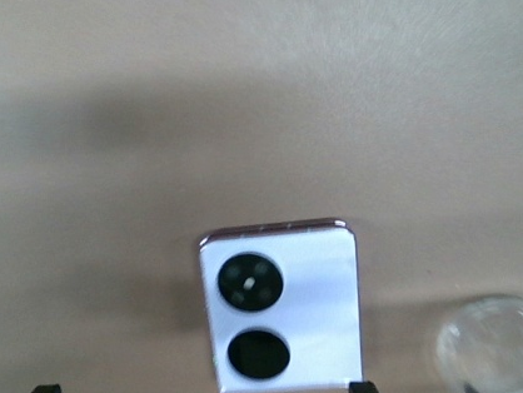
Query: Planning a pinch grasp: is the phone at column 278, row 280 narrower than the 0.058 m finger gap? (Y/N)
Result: N.
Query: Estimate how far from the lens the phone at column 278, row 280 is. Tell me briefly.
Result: It's 0.246 m away.
